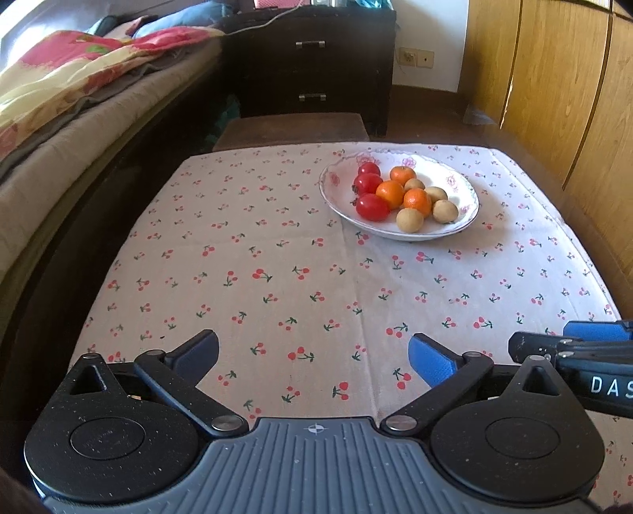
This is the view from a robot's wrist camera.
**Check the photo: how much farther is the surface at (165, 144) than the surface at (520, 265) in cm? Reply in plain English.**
From the viewpoint, the surface at (165, 144) is farther than the surface at (520, 265) by approximately 20.2 centimetres.

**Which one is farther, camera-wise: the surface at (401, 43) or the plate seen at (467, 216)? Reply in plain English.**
From the camera's viewpoint, the farther of the surface at (401, 43) and the plate seen at (467, 216) is the surface at (401, 43).

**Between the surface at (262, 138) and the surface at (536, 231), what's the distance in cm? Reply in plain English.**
The direct distance between the surface at (262, 138) and the surface at (536, 231) works out to 46.1 centimetres.

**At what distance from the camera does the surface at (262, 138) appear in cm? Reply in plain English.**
Seen from the camera, the surface at (262, 138) lies at a depth of 48.9 centimetres.

